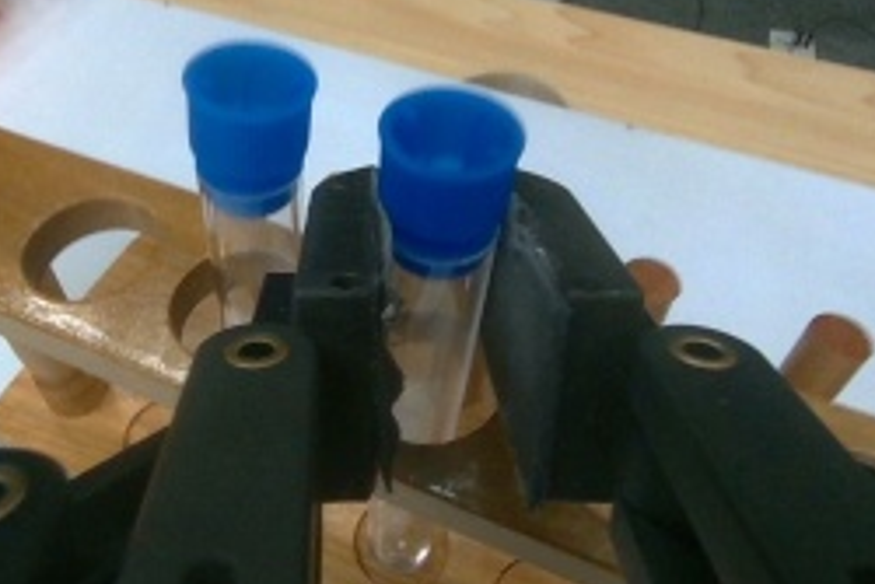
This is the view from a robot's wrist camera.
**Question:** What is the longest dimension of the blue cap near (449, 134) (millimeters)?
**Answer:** roughly 19 millimetres

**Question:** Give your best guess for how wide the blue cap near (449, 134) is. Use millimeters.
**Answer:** roughly 13 millimetres

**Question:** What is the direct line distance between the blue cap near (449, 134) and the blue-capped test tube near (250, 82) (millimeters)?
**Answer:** roughly 29 millimetres

